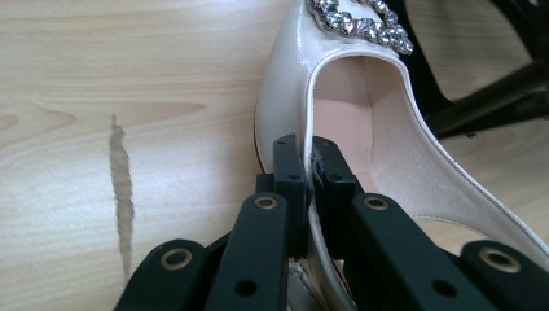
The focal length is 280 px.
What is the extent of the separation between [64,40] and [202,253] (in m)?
0.17

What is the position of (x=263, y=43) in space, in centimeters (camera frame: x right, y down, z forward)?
(-0.8, -8.4, 21.0)

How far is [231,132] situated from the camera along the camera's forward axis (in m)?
0.18

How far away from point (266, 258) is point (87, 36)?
0.18 m

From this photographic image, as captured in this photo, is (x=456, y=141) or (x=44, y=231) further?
(x=456, y=141)

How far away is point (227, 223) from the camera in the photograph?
163mm

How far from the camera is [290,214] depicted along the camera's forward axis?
0.270 feet

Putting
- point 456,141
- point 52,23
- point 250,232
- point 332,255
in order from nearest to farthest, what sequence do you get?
point 250,232
point 332,255
point 52,23
point 456,141

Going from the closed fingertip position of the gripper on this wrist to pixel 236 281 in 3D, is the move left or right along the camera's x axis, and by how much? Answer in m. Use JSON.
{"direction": "left", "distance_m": 0.017}

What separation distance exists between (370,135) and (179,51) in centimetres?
13.6

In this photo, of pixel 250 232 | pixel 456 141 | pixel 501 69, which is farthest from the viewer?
pixel 501 69

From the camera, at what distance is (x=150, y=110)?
16.8 centimetres

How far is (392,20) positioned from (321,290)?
14.5cm

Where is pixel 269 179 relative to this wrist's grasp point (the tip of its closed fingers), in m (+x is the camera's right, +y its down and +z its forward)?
(-0.011, 0.000, -0.023)

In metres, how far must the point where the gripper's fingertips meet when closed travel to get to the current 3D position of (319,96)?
0.08

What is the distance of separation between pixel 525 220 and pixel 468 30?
207 mm

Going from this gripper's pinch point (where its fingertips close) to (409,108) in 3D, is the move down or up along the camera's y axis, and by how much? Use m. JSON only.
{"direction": "up", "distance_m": 0.033}

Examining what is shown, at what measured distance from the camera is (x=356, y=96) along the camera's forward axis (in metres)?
0.17

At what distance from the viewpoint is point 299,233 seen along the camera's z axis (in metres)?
0.08

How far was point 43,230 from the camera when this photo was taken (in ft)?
0.44

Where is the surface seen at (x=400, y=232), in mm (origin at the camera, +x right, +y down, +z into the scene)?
(28, 17, 63)

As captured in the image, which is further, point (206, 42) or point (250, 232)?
point (206, 42)

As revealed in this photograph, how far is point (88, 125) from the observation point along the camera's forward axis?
15.4 cm

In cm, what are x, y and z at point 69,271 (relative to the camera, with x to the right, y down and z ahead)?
(-9.8, 5.5, 13.2)

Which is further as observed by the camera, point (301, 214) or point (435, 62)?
point (435, 62)

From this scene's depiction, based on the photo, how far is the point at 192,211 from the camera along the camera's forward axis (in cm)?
15.8

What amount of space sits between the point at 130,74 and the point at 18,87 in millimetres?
54
